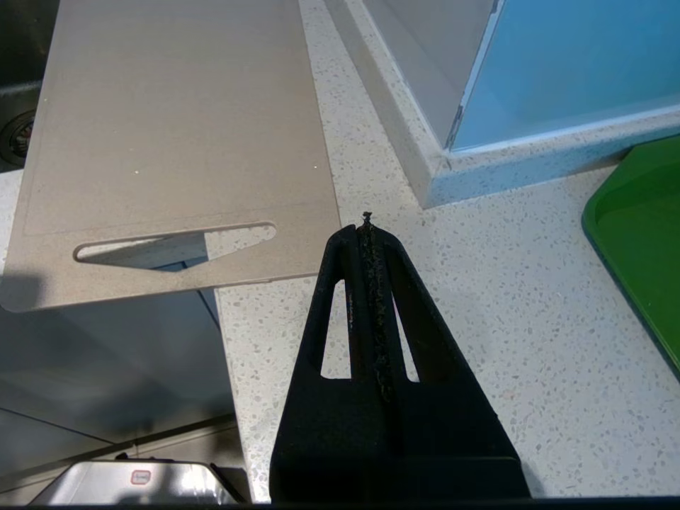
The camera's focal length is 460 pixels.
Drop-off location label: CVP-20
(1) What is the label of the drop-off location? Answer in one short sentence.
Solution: The drop-off location label is CVP-20.
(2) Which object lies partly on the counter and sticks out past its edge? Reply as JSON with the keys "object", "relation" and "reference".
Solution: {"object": "beige board with a handle slot", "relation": "on", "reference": "speckled counter"}
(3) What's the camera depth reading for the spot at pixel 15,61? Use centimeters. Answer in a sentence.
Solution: The spot at pixel 15,61 appears at a camera distance of 65.8cm.
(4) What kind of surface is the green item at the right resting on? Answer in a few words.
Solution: A pale speckled countertop
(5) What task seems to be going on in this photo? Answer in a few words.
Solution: A gripper reaching over a kitchen counter
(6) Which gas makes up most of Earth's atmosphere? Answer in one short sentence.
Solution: Nitrogen makes up most of Earth's atmosphere.
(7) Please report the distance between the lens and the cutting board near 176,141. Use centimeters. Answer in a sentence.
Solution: The cutting board near 176,141 is at a depth of 39.4cm.
